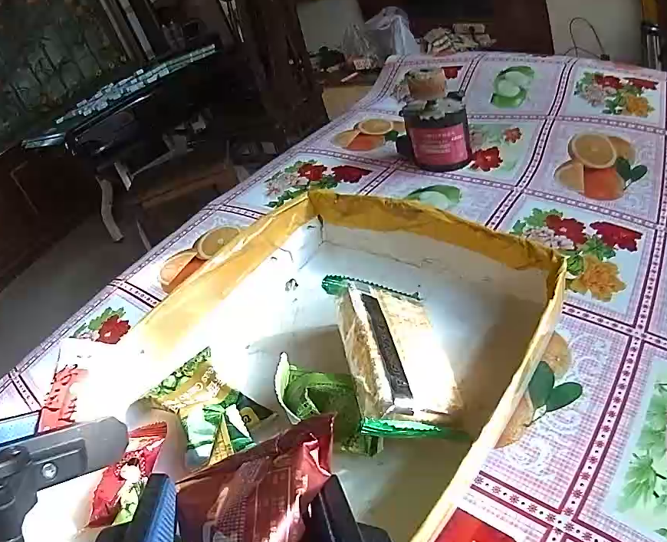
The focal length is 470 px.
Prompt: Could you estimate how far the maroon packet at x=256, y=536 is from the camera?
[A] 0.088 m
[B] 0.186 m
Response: [A] 0.088 m

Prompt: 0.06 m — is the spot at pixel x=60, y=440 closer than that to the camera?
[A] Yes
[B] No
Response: [B] No

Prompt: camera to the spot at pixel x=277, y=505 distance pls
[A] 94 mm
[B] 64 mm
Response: [A] 94 mm

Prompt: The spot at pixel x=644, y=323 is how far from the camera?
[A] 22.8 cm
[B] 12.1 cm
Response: [A] 22.8 cm

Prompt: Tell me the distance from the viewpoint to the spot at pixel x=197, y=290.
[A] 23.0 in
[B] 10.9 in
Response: [B] 10.9 in

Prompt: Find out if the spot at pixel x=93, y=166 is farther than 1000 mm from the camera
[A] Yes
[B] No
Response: [A] Yes

